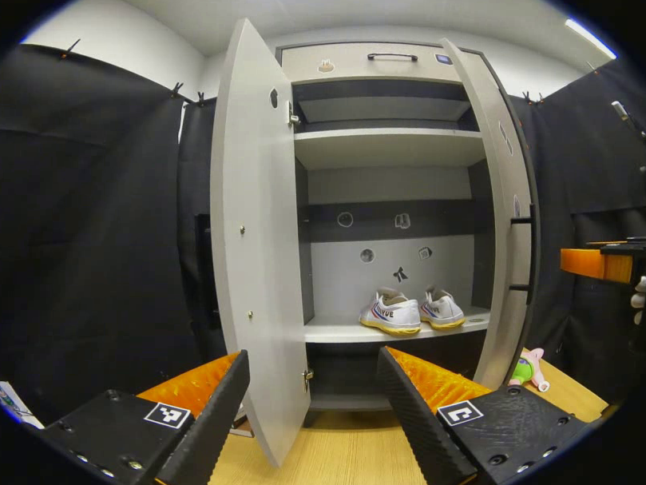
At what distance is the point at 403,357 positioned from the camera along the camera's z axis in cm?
12.9

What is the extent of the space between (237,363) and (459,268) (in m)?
0.70

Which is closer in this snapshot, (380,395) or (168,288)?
(380,395)

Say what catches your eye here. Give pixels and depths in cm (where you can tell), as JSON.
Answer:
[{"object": "wooden floor", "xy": [338, 471]}, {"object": "cabinet", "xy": [389, 139], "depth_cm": 45.6}, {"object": "plush toy", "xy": [528, 367]}]

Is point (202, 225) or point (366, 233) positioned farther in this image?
point (366, 233)

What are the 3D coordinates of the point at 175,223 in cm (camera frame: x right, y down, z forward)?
(-54.7, -8.1, 83.2)

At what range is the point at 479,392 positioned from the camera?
80 mm

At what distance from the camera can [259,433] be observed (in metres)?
0.23

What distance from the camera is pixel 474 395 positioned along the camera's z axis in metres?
0.08

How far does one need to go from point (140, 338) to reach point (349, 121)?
1.03 metres

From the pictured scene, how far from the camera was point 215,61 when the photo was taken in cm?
109.8

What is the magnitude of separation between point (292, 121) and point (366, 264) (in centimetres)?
45.8

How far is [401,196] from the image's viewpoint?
68.0cm

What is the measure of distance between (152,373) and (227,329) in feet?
2.66

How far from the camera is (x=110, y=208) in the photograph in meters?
0.57

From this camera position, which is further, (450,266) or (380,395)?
(450,266)

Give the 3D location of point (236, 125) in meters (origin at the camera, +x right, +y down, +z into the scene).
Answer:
(-0.090, -0.139, 0.231)

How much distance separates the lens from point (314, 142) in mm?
468
